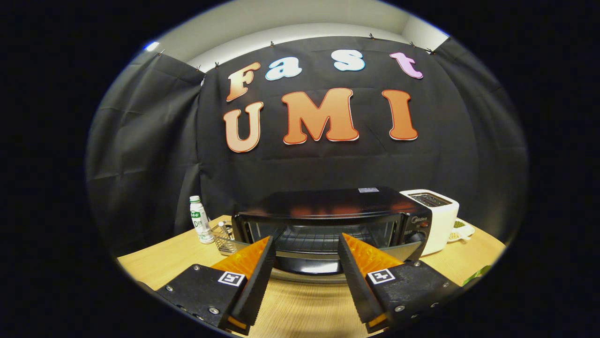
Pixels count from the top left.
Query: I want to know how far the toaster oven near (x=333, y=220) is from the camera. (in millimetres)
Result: approximately 186 mm
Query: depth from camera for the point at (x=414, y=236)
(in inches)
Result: approximately 6.2 in
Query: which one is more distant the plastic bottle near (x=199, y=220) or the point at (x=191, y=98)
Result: the point at (x=191, y=98)
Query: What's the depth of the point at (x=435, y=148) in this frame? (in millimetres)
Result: approximately 521 mm
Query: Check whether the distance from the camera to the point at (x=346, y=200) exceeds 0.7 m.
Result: no
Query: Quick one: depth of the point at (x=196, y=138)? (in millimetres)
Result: approximately 796 mm
